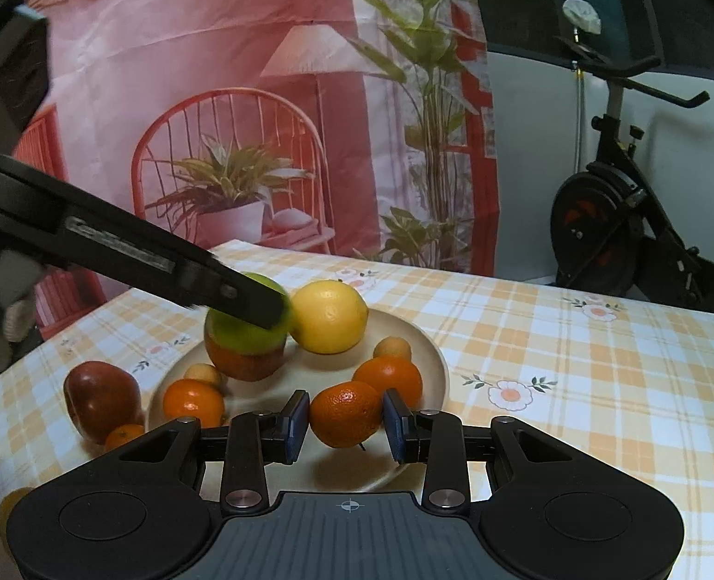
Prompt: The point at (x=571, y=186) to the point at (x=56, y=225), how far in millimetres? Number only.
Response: 1392

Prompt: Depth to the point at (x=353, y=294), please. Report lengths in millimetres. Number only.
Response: 252

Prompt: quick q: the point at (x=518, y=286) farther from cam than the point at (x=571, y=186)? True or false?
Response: false

